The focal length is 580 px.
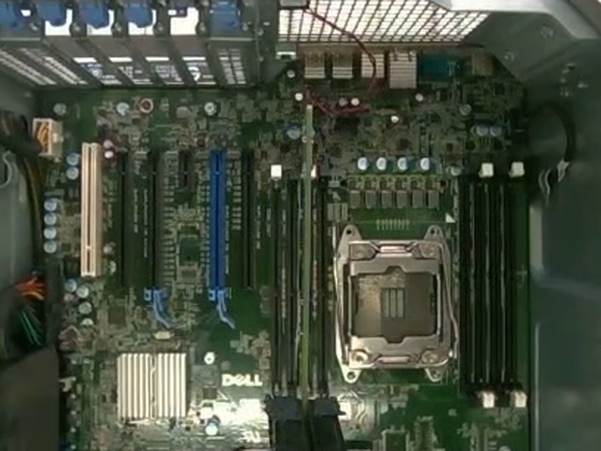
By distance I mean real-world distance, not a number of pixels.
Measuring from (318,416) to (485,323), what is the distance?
290 millimetres

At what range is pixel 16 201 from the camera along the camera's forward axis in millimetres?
355

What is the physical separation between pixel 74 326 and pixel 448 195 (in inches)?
10.38

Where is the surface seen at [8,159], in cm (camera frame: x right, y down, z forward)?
(-17.3, -3.9, 33.3)

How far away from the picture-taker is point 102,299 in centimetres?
38.1

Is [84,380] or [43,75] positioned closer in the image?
[43,75]

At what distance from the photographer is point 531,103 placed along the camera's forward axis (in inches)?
15.16

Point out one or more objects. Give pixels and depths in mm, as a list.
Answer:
- motherboard [423, 195]: 390 mm

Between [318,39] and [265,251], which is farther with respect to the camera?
[265,251]

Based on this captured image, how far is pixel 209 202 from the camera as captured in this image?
380mm

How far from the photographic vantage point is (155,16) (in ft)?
0.890

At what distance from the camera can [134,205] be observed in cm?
38.1

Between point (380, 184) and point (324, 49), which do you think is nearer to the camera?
point (324, 49)

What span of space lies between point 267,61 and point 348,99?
0.060m

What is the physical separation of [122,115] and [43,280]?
118 millimetres

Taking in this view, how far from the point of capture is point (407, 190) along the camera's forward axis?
0.390 meters

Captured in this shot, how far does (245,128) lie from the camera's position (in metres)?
0.385

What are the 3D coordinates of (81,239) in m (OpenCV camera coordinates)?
(-0.140, 0.009, 0.365)
